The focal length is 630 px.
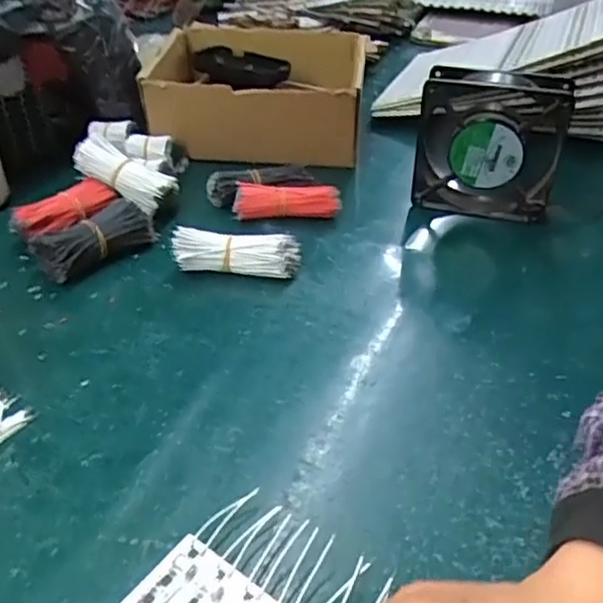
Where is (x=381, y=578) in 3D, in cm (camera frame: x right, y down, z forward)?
(3.9, 13.4, 30.4)

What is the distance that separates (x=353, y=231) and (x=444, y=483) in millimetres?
270

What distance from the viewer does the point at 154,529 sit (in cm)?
32.5

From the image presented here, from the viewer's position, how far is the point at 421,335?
1.447 ft

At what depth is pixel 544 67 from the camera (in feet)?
2.098

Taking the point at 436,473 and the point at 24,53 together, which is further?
the point at 24,53

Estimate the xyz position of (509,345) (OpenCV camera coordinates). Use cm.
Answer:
(14.4, 3.1, 43.3)

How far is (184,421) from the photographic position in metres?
0.385

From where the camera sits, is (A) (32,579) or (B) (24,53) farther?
(B) (24,53)

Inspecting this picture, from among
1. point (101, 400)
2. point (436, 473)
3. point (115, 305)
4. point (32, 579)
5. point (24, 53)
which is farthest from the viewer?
point (24, 53)

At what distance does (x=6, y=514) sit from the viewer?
334 mm

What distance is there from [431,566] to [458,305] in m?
0.219

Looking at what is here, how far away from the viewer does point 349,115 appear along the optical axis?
0.633 m

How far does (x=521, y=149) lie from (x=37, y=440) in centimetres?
42.9

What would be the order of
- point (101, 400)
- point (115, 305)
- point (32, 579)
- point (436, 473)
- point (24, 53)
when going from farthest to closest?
point (24, 53)
point (115, 305)
point (101, 400)
point (436, 473)
point (32, 579)

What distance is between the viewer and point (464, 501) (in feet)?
1.105

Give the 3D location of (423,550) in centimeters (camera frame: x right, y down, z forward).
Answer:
(6.1, 12.5, 31.4)

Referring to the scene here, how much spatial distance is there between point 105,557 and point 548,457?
9.72 inches

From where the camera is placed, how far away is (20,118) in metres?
0.640

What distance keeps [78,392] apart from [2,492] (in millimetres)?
82

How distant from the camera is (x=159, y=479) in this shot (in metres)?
0.350

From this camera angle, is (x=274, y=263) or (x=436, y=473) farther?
(x=274, y=263)

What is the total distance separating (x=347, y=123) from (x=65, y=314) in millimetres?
340
